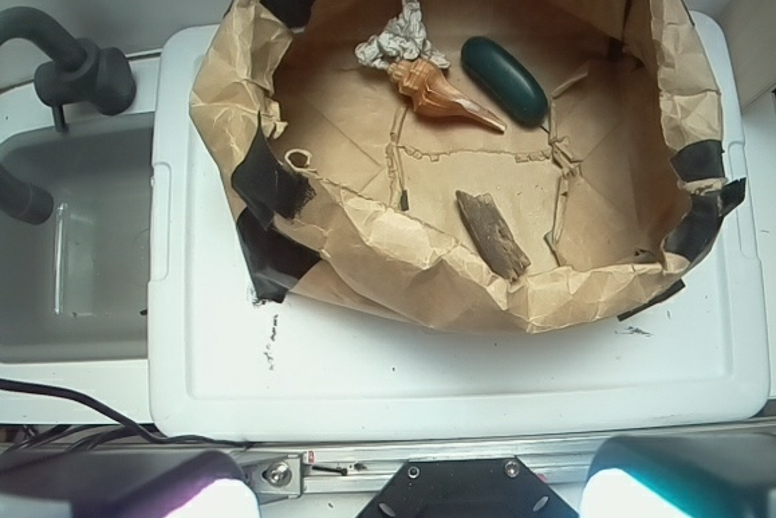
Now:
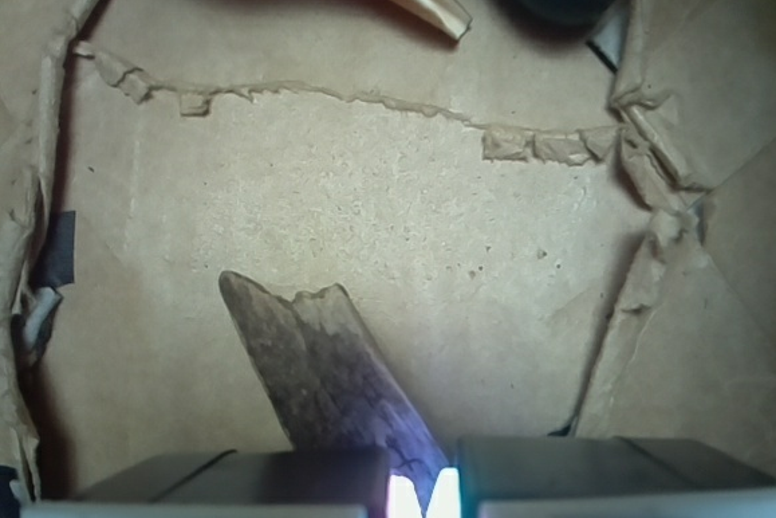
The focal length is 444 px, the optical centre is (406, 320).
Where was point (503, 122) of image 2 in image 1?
[520, 152]
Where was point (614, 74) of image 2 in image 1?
[548, 134]
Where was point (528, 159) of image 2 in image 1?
[528, 161]
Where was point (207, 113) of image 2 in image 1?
[438, 160]
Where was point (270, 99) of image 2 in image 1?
[454, 154]
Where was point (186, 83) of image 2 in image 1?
[430, 152]
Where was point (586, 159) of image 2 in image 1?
[544, 158]
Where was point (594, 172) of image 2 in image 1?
[547, 161]
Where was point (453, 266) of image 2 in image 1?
[512, 193]
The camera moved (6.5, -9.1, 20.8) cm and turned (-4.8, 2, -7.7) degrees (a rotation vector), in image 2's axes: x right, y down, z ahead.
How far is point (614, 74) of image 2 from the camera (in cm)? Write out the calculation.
In image 1: (548, 134)
Lens distortion: too large to triangulate
Depth by eye ≈ 8.2 cm
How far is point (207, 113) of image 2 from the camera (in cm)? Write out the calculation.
In image 1: (438, 160)
Lens distortion: small
Without the rotation = (438, 160) rotated by (4.8, -2, 7.7) degrees = (448, 122)
Disparity in x = 448 - 207 = 241 px
Pixels from centre = 448 - 406 = 42 px
Depth = (focal length * move right - pixels from centre * move ahead) / disparity = (444 * 6.5 - 42 * 20.8) / 241 = (2886 - 873.6) / 241 = 2012.4 / 241 = 8.4 cm
